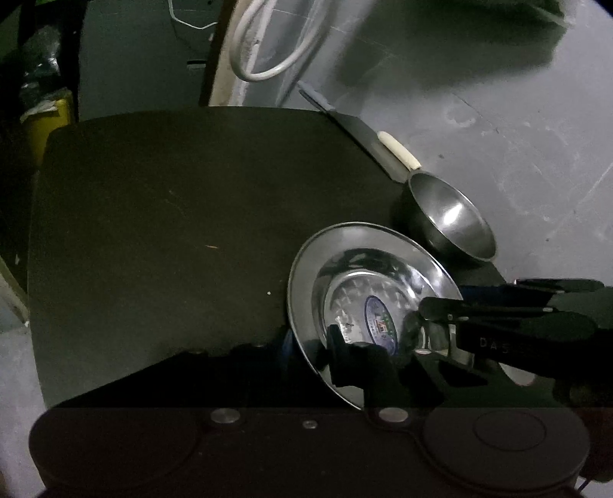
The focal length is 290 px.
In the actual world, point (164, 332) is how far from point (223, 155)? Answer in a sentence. Between point (164, 332) and point (223, 155), the distance is 18.6 cm.
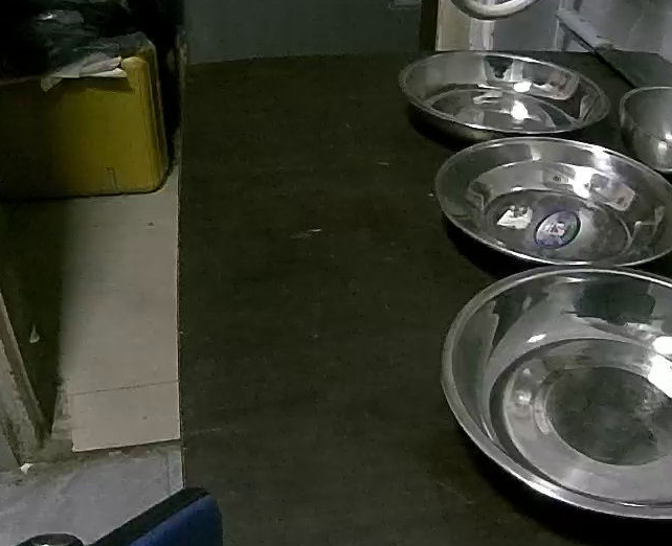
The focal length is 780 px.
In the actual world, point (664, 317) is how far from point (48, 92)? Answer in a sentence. Between point (664, 317) and point (48, 92), the distance is 168.5 cm.
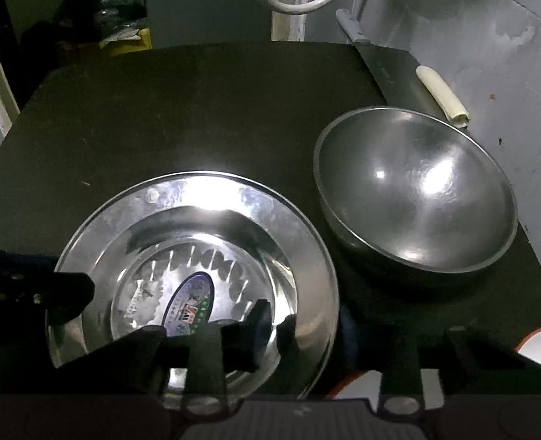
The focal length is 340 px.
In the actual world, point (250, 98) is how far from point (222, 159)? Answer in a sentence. Between point (250, 98) and point (222, 159), the distance is 8.5 cm.
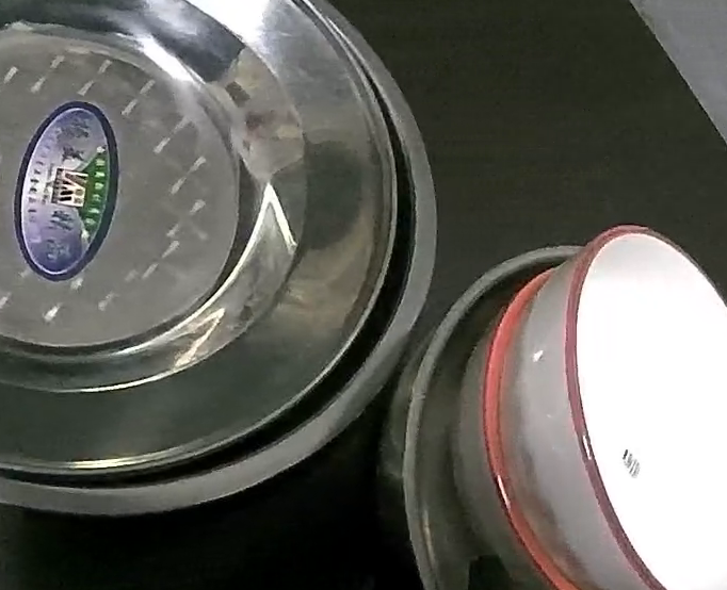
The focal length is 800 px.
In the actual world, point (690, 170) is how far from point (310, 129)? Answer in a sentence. Between point (690, 170) and point (310, 129), the distance is 18.9 cm.
